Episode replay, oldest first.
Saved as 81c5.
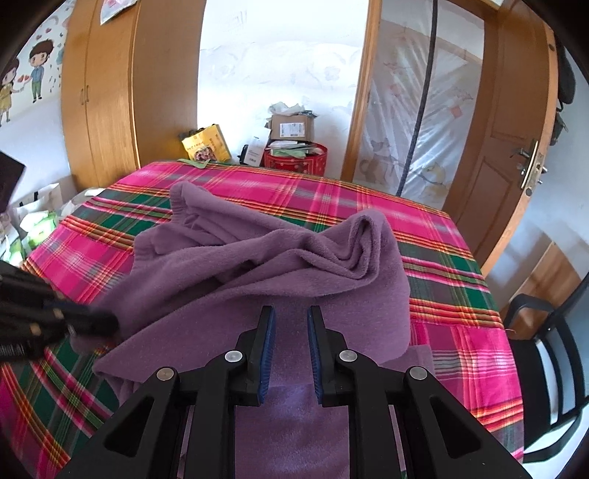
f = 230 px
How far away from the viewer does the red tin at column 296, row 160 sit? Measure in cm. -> 99.2 cm
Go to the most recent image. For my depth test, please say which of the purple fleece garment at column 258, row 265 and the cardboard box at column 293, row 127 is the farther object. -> the cardboard box
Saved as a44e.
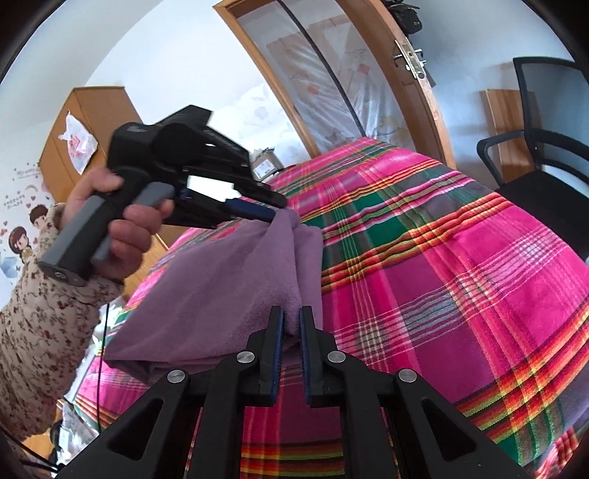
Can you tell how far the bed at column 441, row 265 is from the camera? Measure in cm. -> 13.5 cm
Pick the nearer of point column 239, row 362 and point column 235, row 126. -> point column 239, row 362
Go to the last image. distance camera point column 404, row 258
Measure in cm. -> 16.1 cm
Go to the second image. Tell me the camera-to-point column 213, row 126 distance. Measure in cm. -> 133.2 cm
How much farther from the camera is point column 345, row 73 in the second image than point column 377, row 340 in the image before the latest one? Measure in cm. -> 118.1 cm
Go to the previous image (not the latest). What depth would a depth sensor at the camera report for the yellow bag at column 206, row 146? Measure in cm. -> 112.8 cm
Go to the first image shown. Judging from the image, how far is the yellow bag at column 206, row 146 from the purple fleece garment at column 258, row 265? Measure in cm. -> 126.0 cm
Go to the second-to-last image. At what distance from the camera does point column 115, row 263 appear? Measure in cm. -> 21.8 cm
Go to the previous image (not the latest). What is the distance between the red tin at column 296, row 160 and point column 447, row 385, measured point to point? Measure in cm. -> 101.7 cm
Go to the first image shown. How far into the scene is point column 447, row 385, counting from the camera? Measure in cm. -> 14.4 cm
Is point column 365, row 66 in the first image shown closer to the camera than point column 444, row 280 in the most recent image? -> no
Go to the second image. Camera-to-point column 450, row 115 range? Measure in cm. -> 102.7 cm
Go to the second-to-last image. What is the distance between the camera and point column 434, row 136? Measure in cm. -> 117.8 cm
